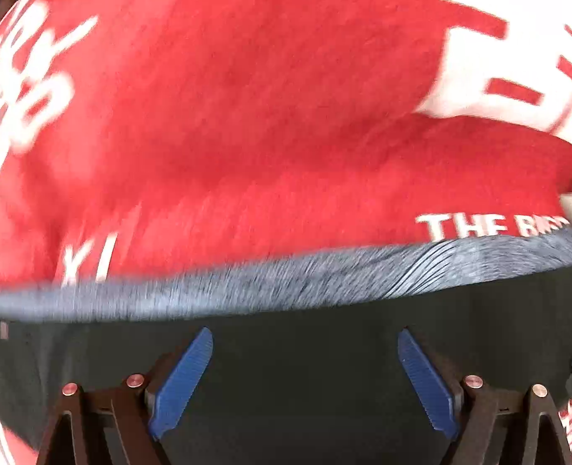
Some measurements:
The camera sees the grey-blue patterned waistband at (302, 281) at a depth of 14.5 cm.
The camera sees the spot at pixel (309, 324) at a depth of 13.5 cm.
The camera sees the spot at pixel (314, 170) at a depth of 18.6 cm.
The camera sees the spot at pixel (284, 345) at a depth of 13.1 cm.
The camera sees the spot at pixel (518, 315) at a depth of 12.1 cm.
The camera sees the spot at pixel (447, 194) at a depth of 18.2 cm.
